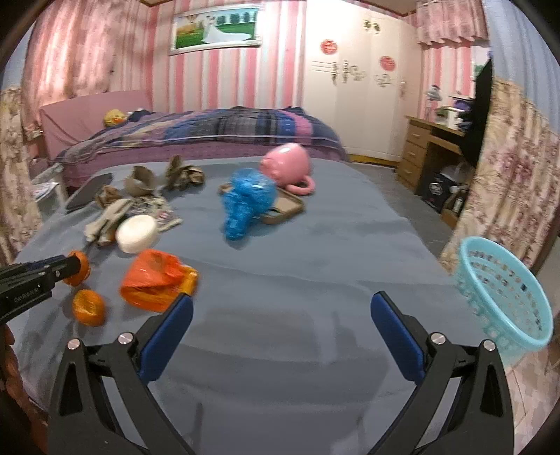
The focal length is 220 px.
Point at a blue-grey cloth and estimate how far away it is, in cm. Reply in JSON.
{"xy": [282, 364], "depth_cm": 13.6}
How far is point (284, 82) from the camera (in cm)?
245.6
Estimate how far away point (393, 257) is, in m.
0.236
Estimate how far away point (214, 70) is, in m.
2.281
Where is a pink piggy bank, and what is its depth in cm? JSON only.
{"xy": [286, 165], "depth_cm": 35.2}
